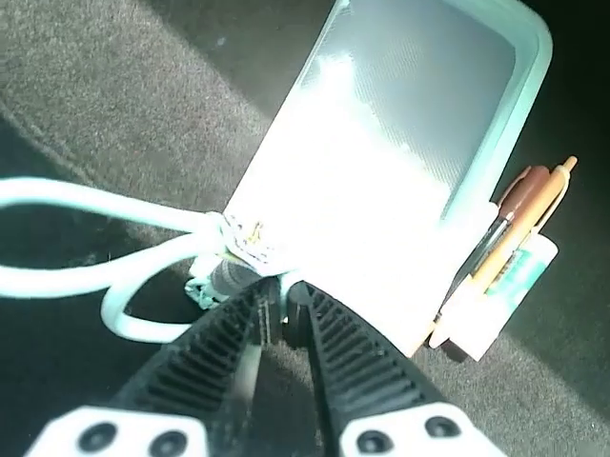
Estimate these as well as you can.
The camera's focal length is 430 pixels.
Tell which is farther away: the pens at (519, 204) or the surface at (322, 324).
the pens at (519, 204)
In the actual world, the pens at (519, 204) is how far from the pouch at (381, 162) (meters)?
about 0.088 m
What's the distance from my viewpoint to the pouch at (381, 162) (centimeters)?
about 26.8 cm
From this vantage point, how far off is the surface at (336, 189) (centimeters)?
about 26.4 cm
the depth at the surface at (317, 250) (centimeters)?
about 24.7 cm
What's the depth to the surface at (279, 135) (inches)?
about 10.3 in
